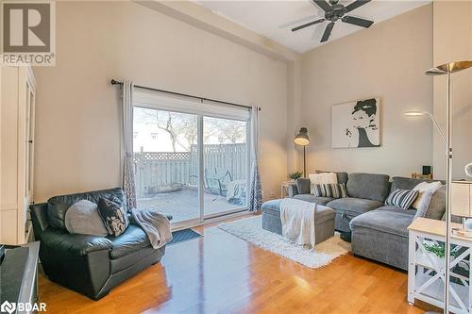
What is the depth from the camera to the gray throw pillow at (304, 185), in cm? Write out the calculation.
Opposite edges: (303, 177), (303, 194)
True size across the view ≈ 31.2 cm
Size in the image = 194 − 177 = 17 px
Focal length ≈ 240 px
Distance from the camera = focal length × true size ÷ size in the image = 240 × 31.2 ÷ 17 = 440.5 cm
